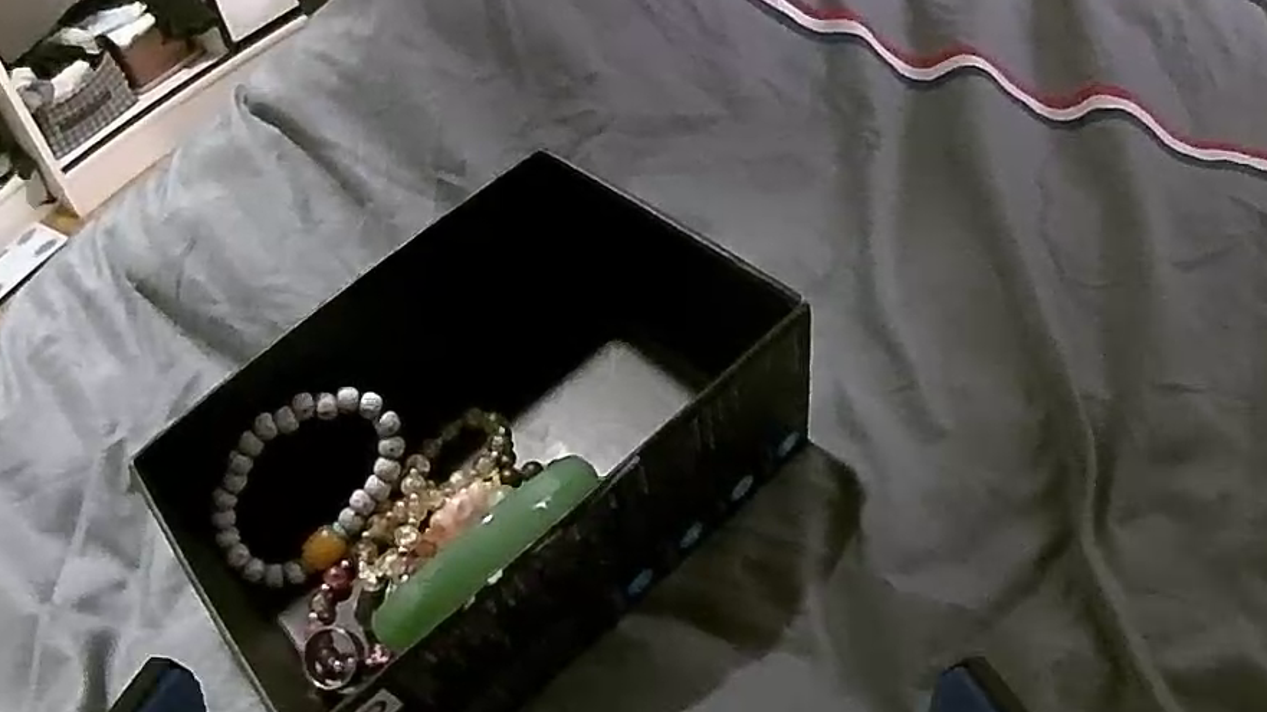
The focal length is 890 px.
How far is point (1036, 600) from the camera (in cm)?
22.1
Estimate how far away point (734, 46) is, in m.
0.38
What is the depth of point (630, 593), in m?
0.26
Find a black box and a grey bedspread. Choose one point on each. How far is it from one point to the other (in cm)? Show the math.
Black box: at (558, 304), depth ≈ 32.1 cm
Grey bedspread: at (1261, 383), depth ≈ 22.5 cm
Difference in the image plane ≈ 23.1 cm
Depth difference = 32.1 − 22.5 = 9.6 cm
Straight-line distance = √(difference in the image plane² + depth difference²) = √(23.1² + 9.6²) = 25.0 cm
